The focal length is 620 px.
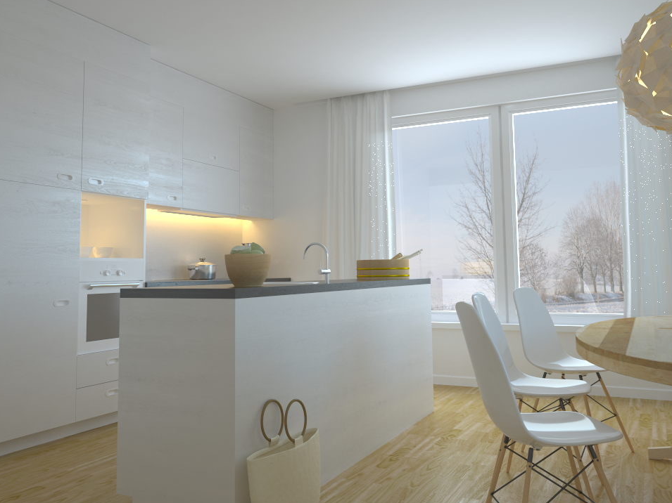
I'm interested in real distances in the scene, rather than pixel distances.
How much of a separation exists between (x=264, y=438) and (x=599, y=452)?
6.48 feet

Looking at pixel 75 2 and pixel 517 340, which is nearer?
pixel 75 2

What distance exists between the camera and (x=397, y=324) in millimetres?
3943

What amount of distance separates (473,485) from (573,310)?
8.60 ft

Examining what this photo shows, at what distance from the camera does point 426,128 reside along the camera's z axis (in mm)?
5775

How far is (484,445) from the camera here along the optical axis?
366cm

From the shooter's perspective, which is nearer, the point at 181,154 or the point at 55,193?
the point at 55,193

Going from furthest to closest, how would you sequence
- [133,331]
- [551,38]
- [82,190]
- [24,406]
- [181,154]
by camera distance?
1. [181,154]
2. [551,38]
3. [82,190]
4. [24,406]
5. [133,331]

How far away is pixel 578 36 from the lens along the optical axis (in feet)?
14.6

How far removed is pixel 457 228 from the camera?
5628 mm

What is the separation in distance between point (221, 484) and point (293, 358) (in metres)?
0.61

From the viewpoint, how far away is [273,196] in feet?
21.0

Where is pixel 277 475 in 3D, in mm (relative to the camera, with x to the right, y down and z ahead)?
(-221, 850, 2418)

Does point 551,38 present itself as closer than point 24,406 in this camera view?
No

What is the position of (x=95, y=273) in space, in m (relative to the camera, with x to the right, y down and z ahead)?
(-1.58, 0.14, 4.11)

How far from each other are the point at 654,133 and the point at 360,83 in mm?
2459

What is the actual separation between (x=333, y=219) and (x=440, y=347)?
61.7 inches

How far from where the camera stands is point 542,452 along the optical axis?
350cm

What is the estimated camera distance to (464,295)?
18.3 feet

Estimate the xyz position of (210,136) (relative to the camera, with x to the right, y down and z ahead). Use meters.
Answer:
(-1.12, -1.02, 5.49)

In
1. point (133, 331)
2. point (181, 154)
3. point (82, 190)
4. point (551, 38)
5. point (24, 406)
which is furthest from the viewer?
point (181, 154)

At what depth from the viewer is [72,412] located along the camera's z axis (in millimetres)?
3921

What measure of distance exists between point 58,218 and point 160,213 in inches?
65.2
